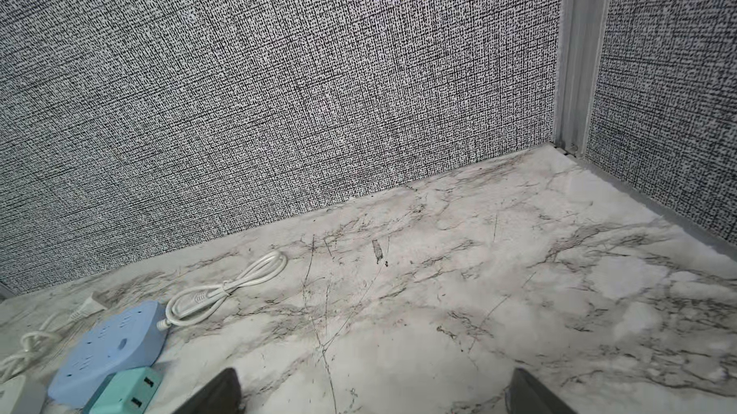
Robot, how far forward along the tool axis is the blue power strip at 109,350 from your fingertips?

~15 cm

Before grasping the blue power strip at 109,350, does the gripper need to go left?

yep

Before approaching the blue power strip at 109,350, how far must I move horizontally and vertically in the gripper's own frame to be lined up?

29 cm to the left, 16 cm down

